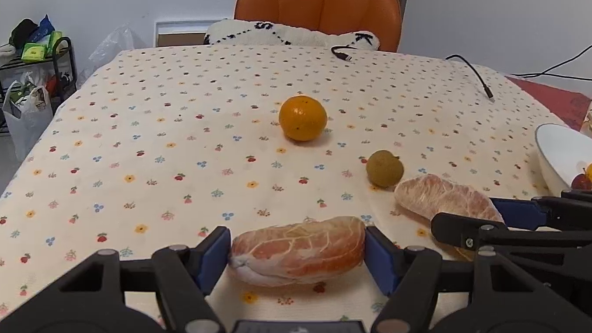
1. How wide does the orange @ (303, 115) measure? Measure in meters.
0.039 meters.
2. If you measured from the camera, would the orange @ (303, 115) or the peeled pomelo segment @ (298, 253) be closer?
The peeled pomelo segment.
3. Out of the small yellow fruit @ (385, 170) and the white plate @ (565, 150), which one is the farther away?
The white plate.
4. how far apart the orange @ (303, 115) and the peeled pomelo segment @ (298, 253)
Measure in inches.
5.6 inches.
